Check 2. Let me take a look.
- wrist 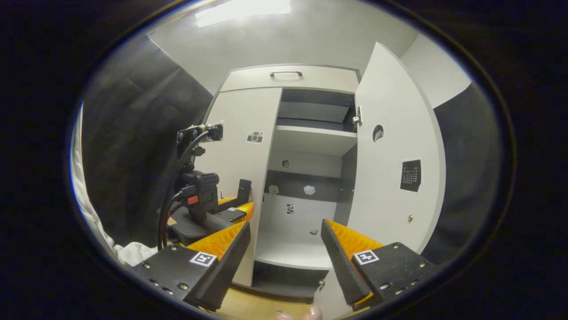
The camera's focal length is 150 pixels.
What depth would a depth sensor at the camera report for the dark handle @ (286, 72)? Around 441 mm
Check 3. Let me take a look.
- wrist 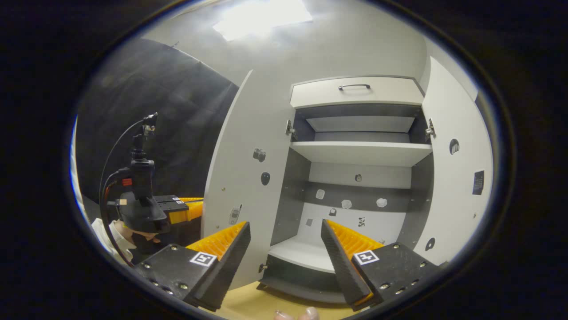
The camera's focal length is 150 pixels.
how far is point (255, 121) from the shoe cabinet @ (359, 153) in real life Around 356 mm
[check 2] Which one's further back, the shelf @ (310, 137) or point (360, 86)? The shelf @ (310, 137)
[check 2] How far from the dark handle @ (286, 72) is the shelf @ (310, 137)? Around 315 mm
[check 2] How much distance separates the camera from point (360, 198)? Around 275 mm
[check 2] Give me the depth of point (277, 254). Around 382 mm
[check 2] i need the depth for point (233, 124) Around 417 mm
